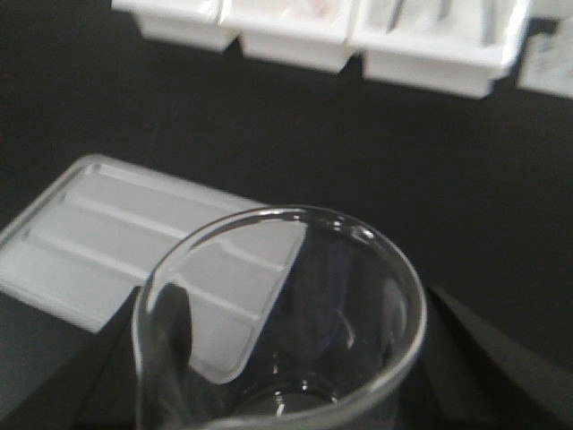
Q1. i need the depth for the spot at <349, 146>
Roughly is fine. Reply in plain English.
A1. Close to 443 millimeters.

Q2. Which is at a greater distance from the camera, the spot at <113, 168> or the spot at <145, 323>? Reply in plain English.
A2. The spot at <113, 168>.

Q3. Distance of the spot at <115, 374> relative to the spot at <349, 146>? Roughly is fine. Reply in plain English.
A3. It's about 386 millimeters.

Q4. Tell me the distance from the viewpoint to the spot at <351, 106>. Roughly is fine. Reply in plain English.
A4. Depth: 490 millimeters.

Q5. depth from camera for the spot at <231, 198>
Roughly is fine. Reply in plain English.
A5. Roughly 398 millimeters from the viewpoint.

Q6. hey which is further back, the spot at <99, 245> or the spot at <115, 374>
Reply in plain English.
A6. The spot at <99, 245> is the farther one.

